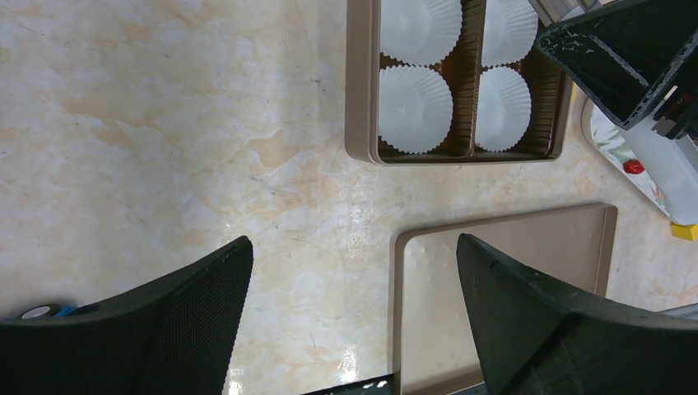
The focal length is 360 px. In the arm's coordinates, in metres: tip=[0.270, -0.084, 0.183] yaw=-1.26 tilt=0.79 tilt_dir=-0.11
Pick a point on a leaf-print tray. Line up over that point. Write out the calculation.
Leaf-print tray: at (599, 131)
Where the gripper would land: (280, 189)
Gap right in the image ≈ 0.387 m
Gap up in the image ≈ 0.052 m
Image right, in the arm's axes = (cos(yaw), sin(yaw)) = (cos(-1.26), sin(-1.26)) = (0.306, -0.952)
Image up, in the arm's axes = (-sin(yaw), cos(yaw)) = (0.952, 0.306)
Move = gap right · image right + gap up · image up = 0.387 · (0.306, -0.952) + 0.052 · (0.952, 0.306) = (0.168, -0.353) m
Goal = tip + move = (0.270, -0.084) + (0.168, -0.353) = (0.438, -0.437) m
Distance to move = √(0.168² + (-0.353)²) = 0.391 m
Lined up already (within 0.02 m)? 0.391 ≥ 0.02, so no
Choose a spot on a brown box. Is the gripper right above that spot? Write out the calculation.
Brown box: at (539, 147)
Where the gripper would land: (280, 189)
Gap right in the image ≈ 0.246 m
Gap up in the image ≈ 0.034 m
Image right, in the arm's axes = (cos(yaw), sin(yaw)) = (cos(-1.26), sin(-1.26)) = (0.306, -0.952)
Image up, in the arm's axes = (-sin(yaw), cos(yaw)) = (0.952, 0.306)
Move = gap right · image right + gap up · image up = 0.246 · (0.306, -0.952) + 0.034 · (0.952, 0.306) = (0.108, -0.224) m
Goal = tip + move = (0.270, -0.084) + (0.108, -0.224) = (0.378, -0.308) m
Distance to move = √(0.108² + (-0.224)²) = 0.249 m
Lined up (within 0.02 m)? 0.249 ≥ 0.02, so no
